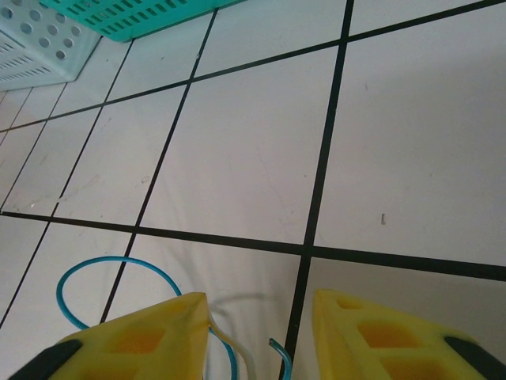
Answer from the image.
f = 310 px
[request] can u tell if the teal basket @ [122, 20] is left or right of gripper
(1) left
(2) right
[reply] (1)
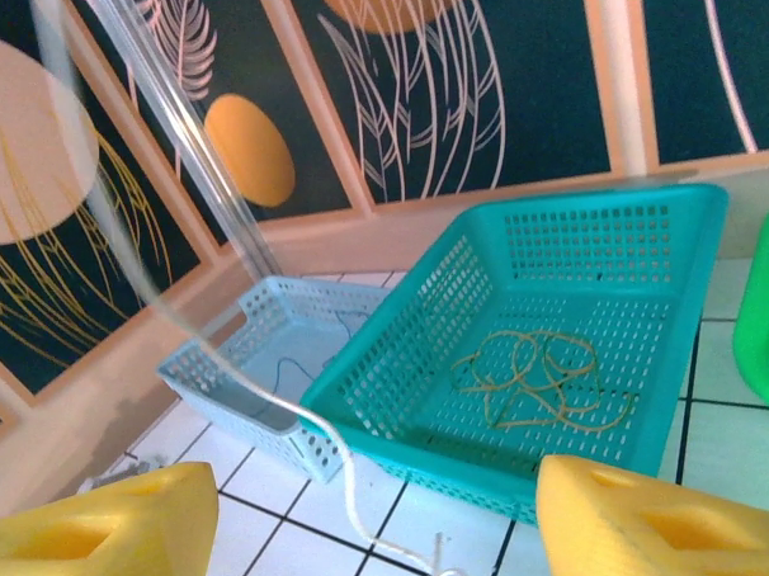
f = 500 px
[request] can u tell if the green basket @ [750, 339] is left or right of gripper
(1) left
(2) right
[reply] (2)
